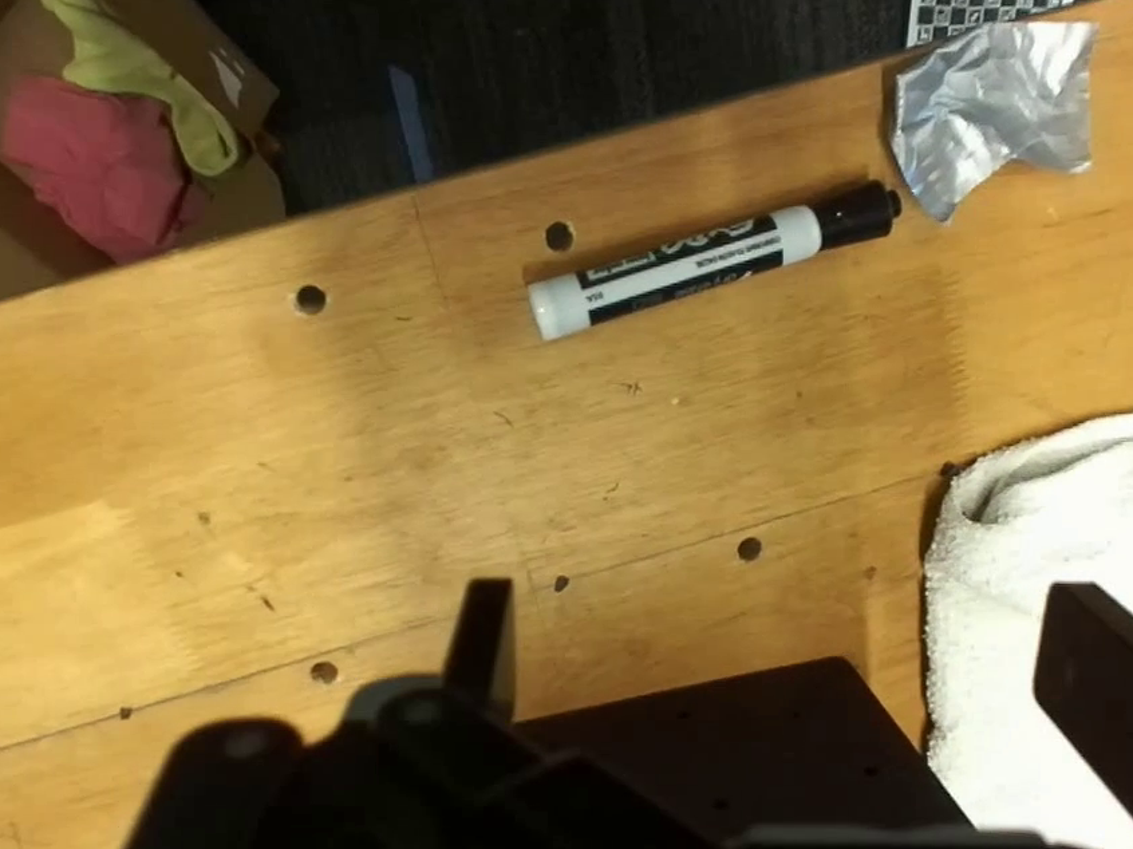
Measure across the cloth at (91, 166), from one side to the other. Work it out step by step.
Physical size ≈ 14.7 cm
Edges: (54, 208), (151, 99)
Size in pixels = sqrt((151 - 54)^2 + (208 - 99)^2) = 146 px
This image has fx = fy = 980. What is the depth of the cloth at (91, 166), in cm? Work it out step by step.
Distance from the camera = focal length * physical size / size in pixels = 980 * 14.7 / 146 = 98.7 cm
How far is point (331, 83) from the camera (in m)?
1.04
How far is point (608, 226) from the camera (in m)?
0.31
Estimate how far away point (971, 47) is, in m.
0.31
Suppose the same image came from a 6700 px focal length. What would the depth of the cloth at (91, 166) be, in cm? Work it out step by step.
Distance from the camera = focal length * physical size / size in pixels = 6700 * 14.7 / 146 = 674.6 cm
